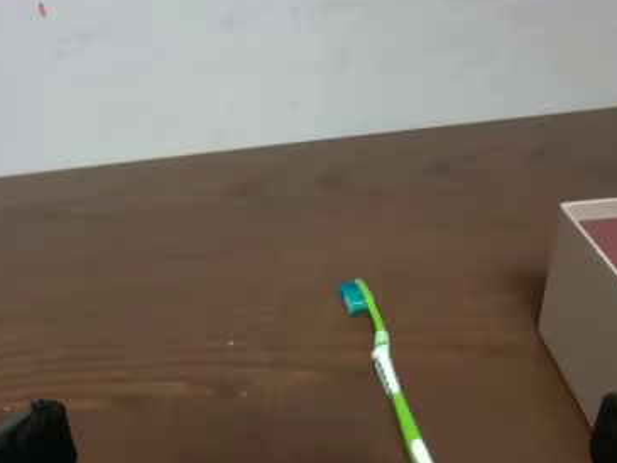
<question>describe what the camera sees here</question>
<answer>A green and white toothbrush with blue bristles lies on a dark brown wood surface, with part of a light-colored open box at the right and a pale wall behind.</answer>
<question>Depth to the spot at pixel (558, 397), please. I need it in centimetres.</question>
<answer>29.9 cm</answer>
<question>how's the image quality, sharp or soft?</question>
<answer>a bit soft, but clear enough</answer>
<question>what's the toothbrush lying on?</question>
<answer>a dark brown wooden surface</answer>
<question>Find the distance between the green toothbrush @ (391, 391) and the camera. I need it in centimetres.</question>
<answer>31.0 cm</answer>
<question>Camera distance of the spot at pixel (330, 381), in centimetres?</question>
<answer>32.5 cm</answer>
